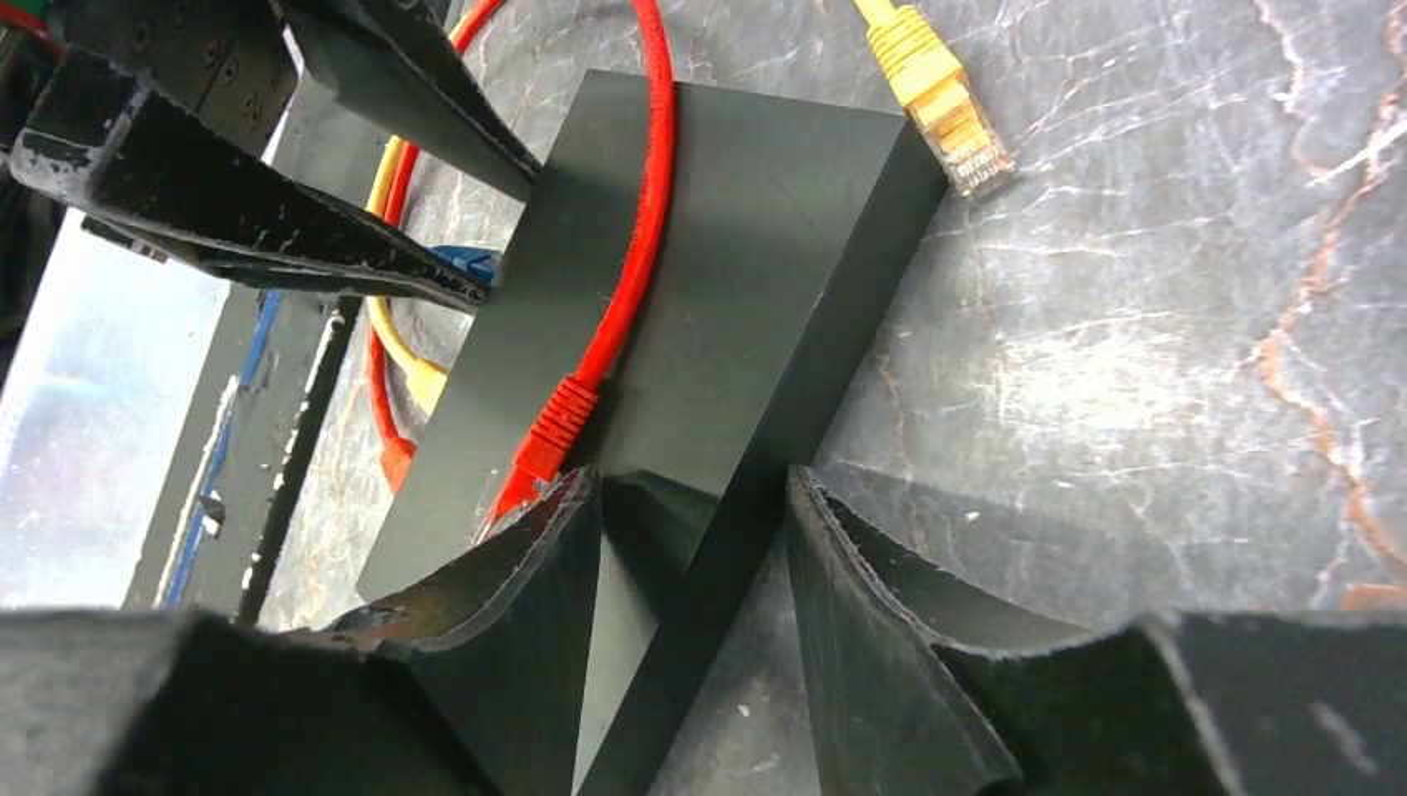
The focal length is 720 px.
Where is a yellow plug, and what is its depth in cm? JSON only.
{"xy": [925, 75], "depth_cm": 13.8}
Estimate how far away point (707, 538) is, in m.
0.139
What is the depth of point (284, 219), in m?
0.146
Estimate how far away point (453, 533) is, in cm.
18.1
